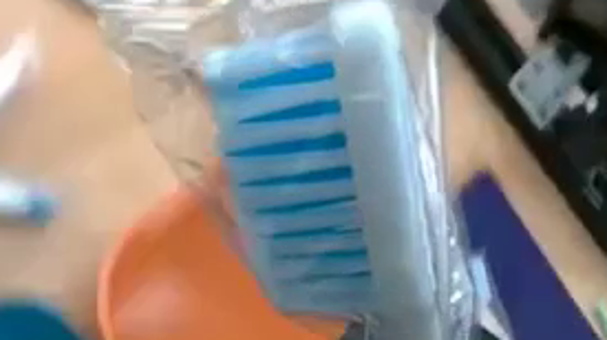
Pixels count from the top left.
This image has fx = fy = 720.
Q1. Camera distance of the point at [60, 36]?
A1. That's 366 millimetres.

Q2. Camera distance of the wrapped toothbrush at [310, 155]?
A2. That's 76 millimetres.

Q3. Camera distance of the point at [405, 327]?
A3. That's 79 millimetres.

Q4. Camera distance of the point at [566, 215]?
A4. That's 604 millimetres.

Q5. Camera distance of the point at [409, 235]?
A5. That's 76 millimetres.

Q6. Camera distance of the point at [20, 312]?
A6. That's 227 millimetres.

